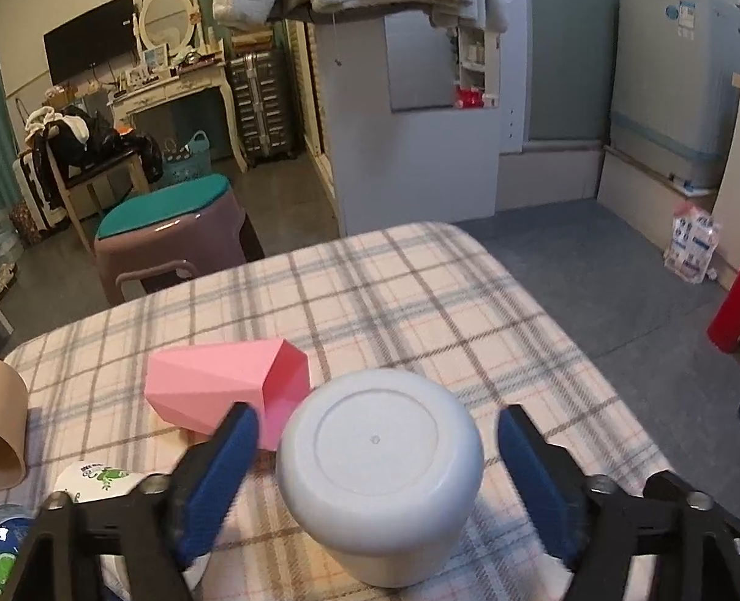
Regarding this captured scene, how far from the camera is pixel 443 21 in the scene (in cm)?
89.3

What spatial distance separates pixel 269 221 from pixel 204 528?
164.9 cm

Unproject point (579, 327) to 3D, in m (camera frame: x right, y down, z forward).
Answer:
(0.593, 0.074, 0.948)

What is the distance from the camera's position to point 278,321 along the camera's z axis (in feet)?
1.008

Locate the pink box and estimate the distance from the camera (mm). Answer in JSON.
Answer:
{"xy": [225, 387], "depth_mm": 185}

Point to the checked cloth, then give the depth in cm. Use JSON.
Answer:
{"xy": [391, 289], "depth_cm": 32.4}

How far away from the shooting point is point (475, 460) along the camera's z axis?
0.104 meters

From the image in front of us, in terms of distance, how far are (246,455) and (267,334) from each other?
0.686ft

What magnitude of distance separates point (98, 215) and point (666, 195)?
3077 mm

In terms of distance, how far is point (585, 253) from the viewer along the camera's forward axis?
121.1 cm

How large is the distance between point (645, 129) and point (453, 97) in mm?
799

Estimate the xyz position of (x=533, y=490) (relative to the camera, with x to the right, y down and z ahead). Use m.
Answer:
(0.041, 0.048, 0.080)

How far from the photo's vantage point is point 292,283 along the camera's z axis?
34.4cm

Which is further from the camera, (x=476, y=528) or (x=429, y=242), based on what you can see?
(x=429, y=242)

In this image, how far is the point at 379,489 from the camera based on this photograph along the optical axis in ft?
0.317

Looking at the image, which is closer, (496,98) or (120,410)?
(120,410)

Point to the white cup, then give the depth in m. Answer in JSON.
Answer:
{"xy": [380, 471], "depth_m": 0.101}

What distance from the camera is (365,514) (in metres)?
0.092

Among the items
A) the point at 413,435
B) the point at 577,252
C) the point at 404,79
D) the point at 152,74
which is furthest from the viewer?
the point at 152,74

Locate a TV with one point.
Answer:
(90, 37)

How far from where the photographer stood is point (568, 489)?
69mm
